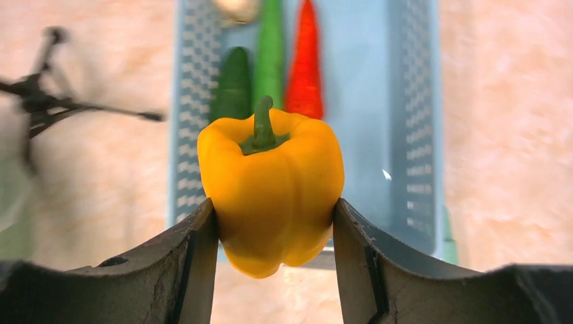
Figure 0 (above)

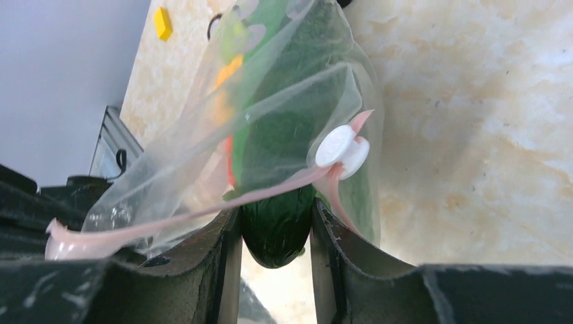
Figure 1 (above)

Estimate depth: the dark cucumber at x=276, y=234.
Around 12.8 centimeters.
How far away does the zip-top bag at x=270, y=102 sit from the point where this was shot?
About 13.0 centimeters.
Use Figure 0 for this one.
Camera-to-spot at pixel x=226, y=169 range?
11.6 centimeters, roughly.
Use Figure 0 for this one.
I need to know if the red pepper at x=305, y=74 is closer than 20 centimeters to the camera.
no
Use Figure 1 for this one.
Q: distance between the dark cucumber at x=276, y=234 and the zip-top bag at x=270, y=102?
It's about 5.8 centimeters.
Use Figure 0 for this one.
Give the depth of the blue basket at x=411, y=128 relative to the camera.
Roughly 25.8 centimeters from the viewpoint.
